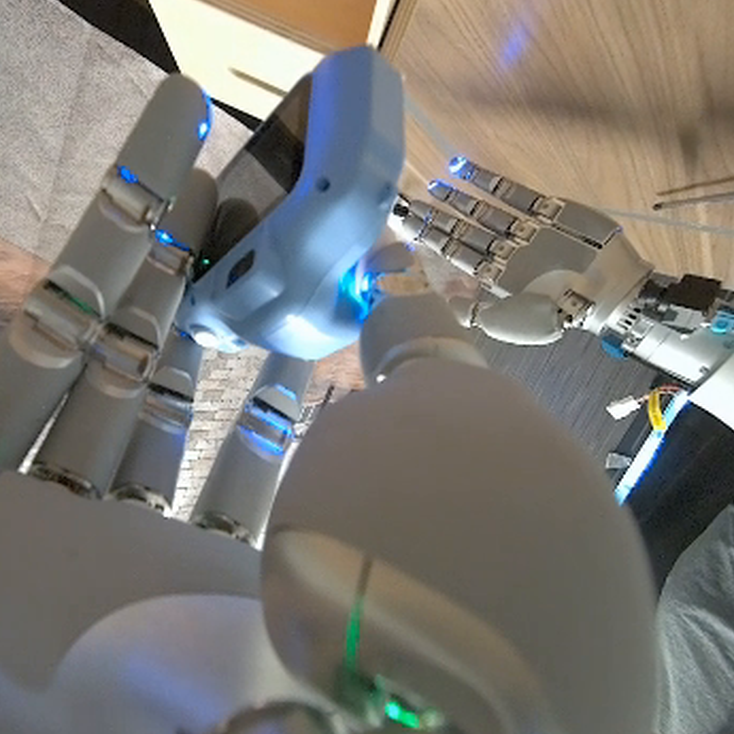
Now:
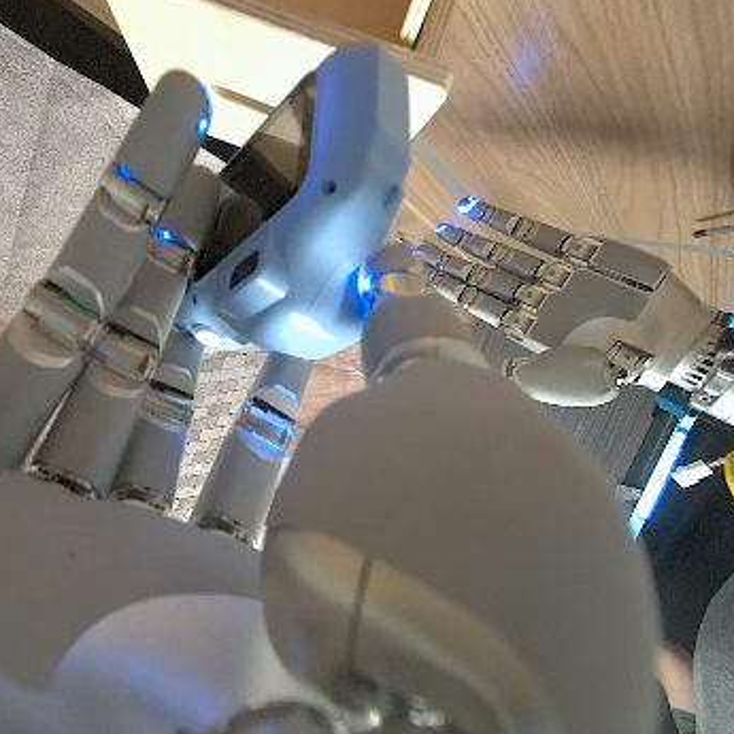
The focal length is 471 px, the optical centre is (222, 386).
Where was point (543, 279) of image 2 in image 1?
[514, 234]
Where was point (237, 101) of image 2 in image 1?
[248, 80]
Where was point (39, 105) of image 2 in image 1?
[77, 66]
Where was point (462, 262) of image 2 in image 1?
[448, 217]
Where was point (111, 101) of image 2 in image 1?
[139, 62]
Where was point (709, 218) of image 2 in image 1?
[667, 192]
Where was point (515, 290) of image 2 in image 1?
[490, 243]
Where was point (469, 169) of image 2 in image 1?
[459, 135]
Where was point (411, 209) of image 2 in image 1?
[414, 173]
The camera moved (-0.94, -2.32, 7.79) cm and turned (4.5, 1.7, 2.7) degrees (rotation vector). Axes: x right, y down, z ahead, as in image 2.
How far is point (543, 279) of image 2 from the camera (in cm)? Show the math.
In image 1: (514, 234)
Lens distortion: small, but non-square pixels can throw off triangulation
Depth by eye ≈ 37.5 cm
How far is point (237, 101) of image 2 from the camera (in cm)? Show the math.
In image 1: (248, 80)
Lens distortion: small, but non-square pixels can throw off triangulation
Depth by eye ≈ 25.8 cm
